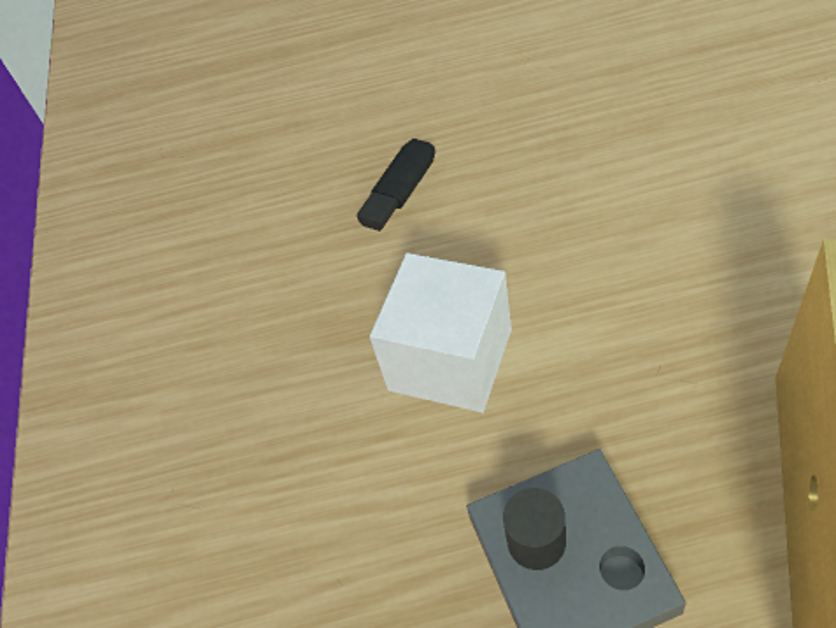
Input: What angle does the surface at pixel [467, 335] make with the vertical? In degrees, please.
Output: 90°
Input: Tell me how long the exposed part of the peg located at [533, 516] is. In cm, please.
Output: 2 cm
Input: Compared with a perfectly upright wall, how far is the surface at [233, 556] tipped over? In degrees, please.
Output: 90°
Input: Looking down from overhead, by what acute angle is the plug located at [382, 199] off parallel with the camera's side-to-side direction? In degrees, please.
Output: 62°
